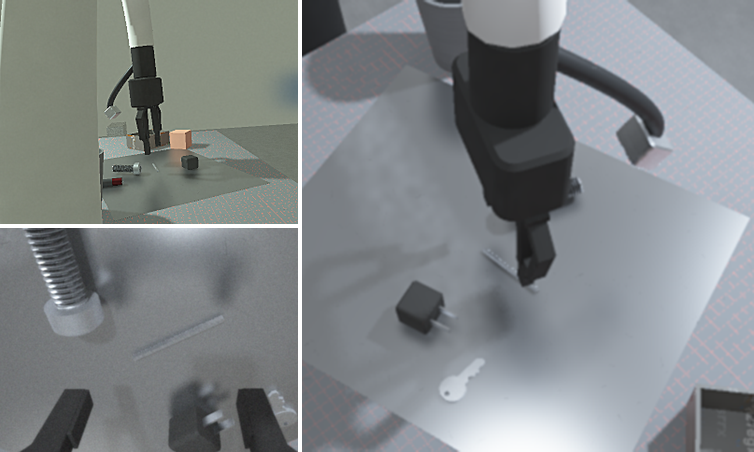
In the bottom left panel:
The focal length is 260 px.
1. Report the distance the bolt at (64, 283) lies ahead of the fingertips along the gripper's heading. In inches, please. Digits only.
1.0
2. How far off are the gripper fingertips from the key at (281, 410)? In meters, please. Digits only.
0.111
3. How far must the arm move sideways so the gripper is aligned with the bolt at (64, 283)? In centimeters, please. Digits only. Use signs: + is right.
-4.2
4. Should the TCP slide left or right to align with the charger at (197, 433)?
right
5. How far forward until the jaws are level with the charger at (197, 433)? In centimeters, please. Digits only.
2.3
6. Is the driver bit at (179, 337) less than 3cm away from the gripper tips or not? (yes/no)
no
